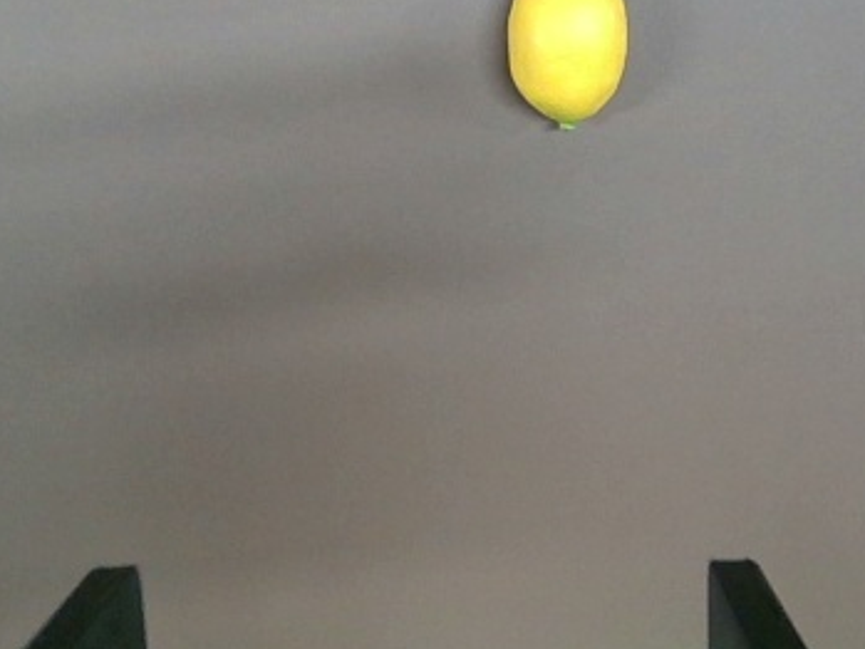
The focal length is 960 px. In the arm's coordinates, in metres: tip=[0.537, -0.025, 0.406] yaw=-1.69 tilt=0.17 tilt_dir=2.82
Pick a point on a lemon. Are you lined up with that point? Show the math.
Lemon: pixel (566, 18)
Going straight down, the gripper lands at: (488, 132)
Offset right in the picture ≈ 0.042 m
Offset up in the picture ≈ 0.068 m
Picture right, in the arm's axes = (cos(yaw), sin(yaw)) = (cos(-1.69), sin(-1.69)) = (-0.119, -0.993)
Picture up, in the arm's axes = (-sin(yaw), cos(yaw)) = (0.993, -0.119)
Move = offset right * picture right + offset up * picture up = 0.042 * (-0.119, -0.993) + 0.068 * (0.993, -0.119) = (0.063, -0.050) m
New position = tip + move = (0.537, -0.025) + (0.063, -0.050) = (0.600, -0.075) m
Length of the move = sqrt(0.063^2 + (-0.050)^2) = 0.080 m
Lined up (within 0.02 m)? 0.080 >= 0.02, so no
